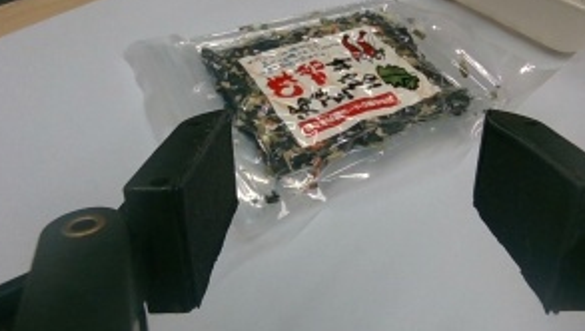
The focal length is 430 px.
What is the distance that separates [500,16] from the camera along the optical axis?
1.299 feet

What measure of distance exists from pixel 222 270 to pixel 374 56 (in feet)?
0.67

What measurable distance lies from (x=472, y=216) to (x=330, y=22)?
0.20 metres

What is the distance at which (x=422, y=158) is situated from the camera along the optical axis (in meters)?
0.29

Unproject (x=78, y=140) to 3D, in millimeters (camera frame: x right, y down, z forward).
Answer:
(-137, -16, 291)

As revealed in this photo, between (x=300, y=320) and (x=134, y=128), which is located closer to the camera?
(x=300, y=320)

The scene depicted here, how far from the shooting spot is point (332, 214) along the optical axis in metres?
0.26

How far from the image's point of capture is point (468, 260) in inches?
9.74

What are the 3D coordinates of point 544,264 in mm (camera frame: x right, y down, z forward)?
(48, 19, 79)

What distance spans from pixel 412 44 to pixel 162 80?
202 mm

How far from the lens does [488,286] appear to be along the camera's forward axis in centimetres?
23.7

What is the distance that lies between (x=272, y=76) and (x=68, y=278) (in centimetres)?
26.7

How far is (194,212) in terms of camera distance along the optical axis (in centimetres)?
8.1

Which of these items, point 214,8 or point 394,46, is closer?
point 394,46

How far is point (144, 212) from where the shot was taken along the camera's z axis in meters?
0.08

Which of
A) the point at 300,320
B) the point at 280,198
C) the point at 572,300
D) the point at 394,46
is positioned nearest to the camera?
the point at 572,300

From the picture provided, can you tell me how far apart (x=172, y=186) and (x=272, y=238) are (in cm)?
18.1

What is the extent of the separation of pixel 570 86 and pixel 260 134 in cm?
27.4

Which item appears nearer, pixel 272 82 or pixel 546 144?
pixel 546 144

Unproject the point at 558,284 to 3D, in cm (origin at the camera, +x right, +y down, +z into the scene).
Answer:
(5.0, 2.2, 7.7)

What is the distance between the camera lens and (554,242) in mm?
76

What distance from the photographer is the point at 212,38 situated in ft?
1.14

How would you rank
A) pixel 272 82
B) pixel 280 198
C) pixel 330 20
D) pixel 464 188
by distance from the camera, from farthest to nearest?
pixel 330 20 → pixel 272 82 → pixel 464 188 → pixel 280 198
